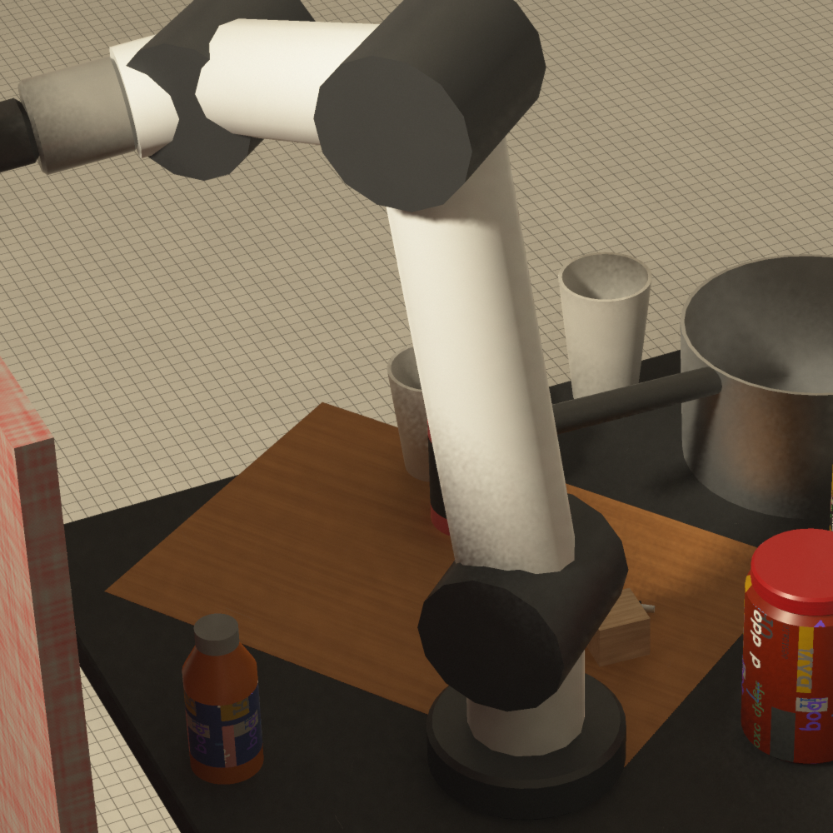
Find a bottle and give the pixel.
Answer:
(221, 704)

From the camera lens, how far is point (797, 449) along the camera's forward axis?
247.7 cm

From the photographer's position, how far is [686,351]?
8.251ft

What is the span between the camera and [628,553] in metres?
2.484

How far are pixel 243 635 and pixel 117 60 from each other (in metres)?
0.435

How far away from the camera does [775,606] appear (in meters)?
2.211

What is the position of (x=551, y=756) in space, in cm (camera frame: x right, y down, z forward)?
(9.1, 23.0, 223.8)

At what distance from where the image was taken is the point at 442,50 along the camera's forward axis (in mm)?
1972

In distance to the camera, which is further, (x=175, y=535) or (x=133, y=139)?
(x=175, y=535)

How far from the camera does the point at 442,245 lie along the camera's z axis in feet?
6.677

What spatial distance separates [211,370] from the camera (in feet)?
14.536

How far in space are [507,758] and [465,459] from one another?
0.238 meters

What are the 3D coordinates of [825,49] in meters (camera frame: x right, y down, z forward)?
(0.632, -0.567, 5.125)

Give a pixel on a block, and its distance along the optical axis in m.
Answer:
(622, 632), 2.363 m

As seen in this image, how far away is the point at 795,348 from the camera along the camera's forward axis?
2.654 meters

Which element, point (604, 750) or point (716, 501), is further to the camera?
point (716, 501)

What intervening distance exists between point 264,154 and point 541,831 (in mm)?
2778

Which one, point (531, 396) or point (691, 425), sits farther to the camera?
point (691, 425)

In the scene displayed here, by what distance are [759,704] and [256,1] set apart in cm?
59.5
